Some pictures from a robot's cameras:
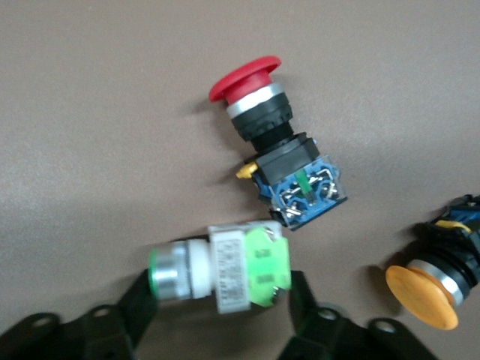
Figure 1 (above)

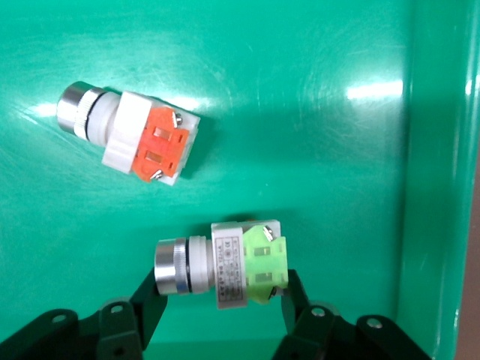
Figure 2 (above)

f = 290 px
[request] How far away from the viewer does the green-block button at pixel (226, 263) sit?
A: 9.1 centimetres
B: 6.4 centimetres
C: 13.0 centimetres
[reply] C
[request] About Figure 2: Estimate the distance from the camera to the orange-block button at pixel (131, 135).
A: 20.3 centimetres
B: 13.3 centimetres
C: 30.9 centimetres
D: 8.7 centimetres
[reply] B
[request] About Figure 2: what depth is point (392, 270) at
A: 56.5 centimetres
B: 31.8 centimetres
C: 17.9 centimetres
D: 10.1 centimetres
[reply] C
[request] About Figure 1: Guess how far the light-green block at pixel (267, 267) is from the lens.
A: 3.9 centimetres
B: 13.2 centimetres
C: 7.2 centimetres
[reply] B
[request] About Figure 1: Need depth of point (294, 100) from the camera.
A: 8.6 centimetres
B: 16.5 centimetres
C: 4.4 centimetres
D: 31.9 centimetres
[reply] B
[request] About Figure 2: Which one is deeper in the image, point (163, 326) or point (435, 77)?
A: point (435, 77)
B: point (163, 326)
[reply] B
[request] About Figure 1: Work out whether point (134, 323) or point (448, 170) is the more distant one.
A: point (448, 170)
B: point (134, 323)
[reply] A
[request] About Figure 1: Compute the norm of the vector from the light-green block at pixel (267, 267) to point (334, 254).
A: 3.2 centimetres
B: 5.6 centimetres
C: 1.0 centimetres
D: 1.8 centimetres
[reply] B
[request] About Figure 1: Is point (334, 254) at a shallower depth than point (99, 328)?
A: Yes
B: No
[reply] B
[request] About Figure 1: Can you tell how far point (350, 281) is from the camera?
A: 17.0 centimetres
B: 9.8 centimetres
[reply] A
